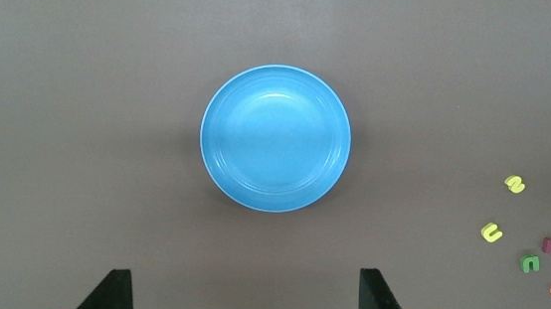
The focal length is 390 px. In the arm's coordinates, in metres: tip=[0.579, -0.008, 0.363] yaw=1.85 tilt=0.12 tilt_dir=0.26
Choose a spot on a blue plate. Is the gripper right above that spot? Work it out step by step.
Blue plate: at (275, 127)
Going straight down, the gripper lands at: (264, 122)
Gap right in the image ≈ 0.016 m
Gap up in the image ≈ -0.008 m
Image right, in the arm's axes = (cos(yaw), sin(yaw)) = (cos(1.85), sin(1.85)) = (-0.276, 0.961)
Image up, in the arm's axes = (-sin(yaw), cos(yaw)) = (-0.961, -0.276)
Move = gap right × image right + gap up × image up = 0.016 × (-0.276, 0.961) + (-0.008) × (-0.961, -0.276) = (0.003, 0.018) m
Target = tip + move = (0.579, -0.008) + (0.003, 0.018) = (0.582, 0.010) m
Length of the move = √(0.003² + 0.018²) = 0.018 m
Lined up (within 0.02 m)? 0.018 < 0.02, so yes
